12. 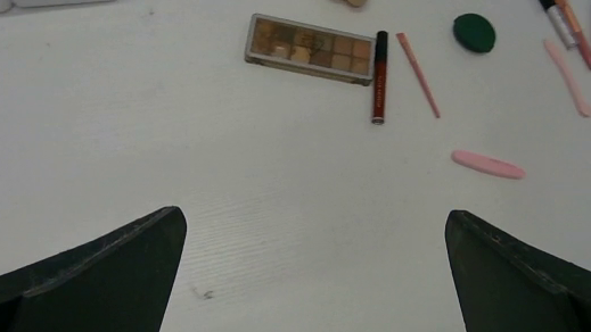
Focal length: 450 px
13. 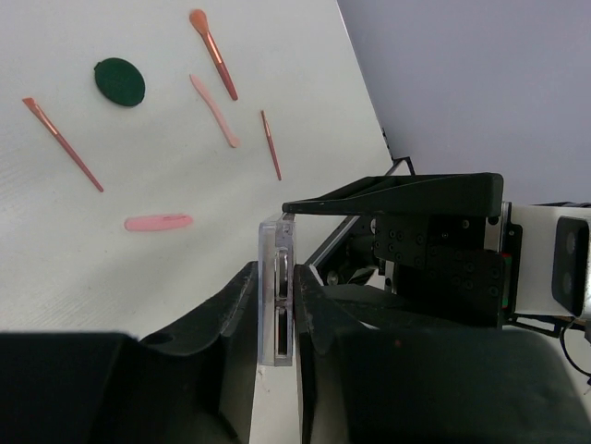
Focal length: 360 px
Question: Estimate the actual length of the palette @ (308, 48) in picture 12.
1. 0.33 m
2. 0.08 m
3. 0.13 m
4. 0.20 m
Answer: 3

